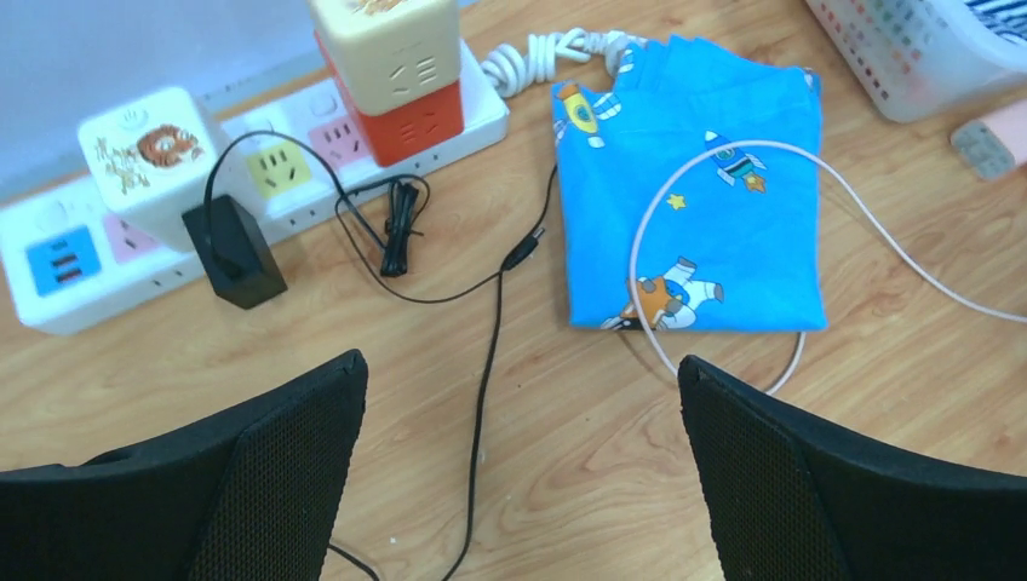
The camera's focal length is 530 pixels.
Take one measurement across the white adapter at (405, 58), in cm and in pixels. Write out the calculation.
Physical size ≈ 5.9 cm
Edges: (331, 58), (459, 58)
Size in the image = 459 - 331 = 128 px
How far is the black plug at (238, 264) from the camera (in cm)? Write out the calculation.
Physical size ≈ 5.5 cm
Edges: (210, 204), (257, 304)
Size in the image = √((257 - 210)² + (304 - 204)²) = 110 px
Depth = focal length · physical size / size in the image = 530 · 5.5 / 110 = 26.5 cm
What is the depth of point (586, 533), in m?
0.283
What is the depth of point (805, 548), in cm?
8.2
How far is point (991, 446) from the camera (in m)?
0.303
